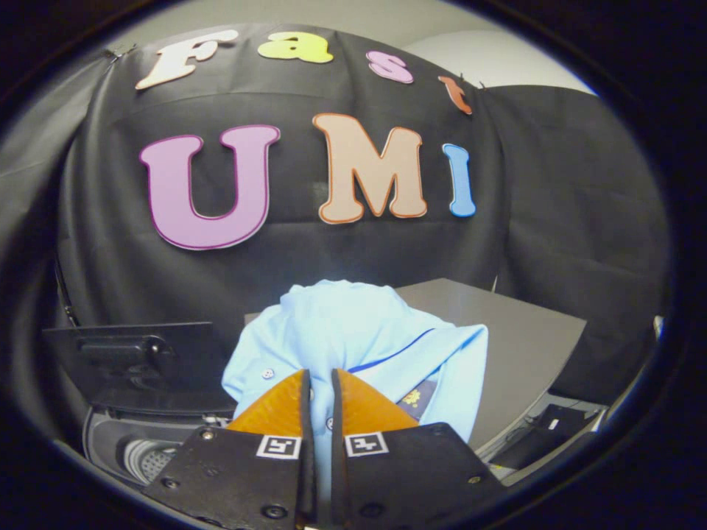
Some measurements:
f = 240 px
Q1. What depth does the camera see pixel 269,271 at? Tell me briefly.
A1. The distance between the lens and pixel 269,271 is 0.502 meters.

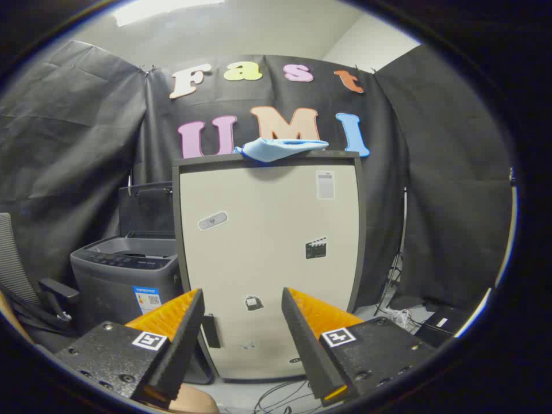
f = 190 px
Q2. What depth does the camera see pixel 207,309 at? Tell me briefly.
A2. The distance between the lens and pixel 207,309 is 0.312 meters.

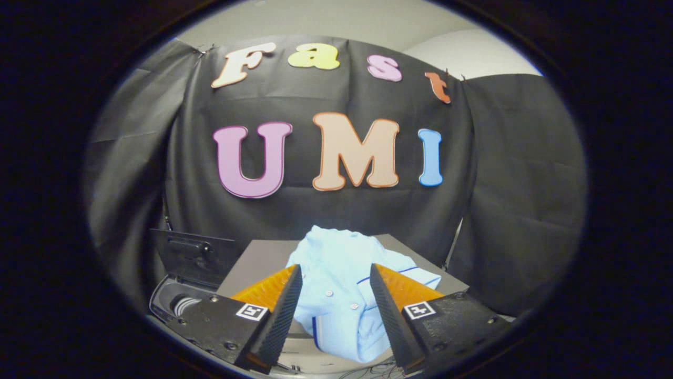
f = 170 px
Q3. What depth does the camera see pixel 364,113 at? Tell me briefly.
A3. The distance between the lens and pixel 364,113 is 0.566 meters.

